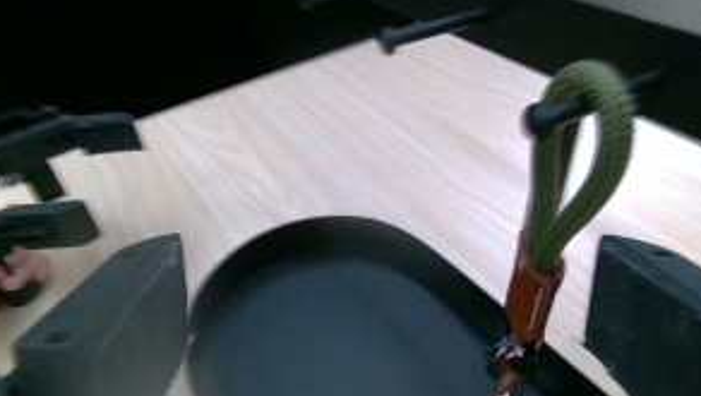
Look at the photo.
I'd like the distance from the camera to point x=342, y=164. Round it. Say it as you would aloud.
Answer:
forty-four centimetres
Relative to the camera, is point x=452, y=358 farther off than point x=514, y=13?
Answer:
yes
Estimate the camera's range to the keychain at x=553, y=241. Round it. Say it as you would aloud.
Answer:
fifteen centimetres
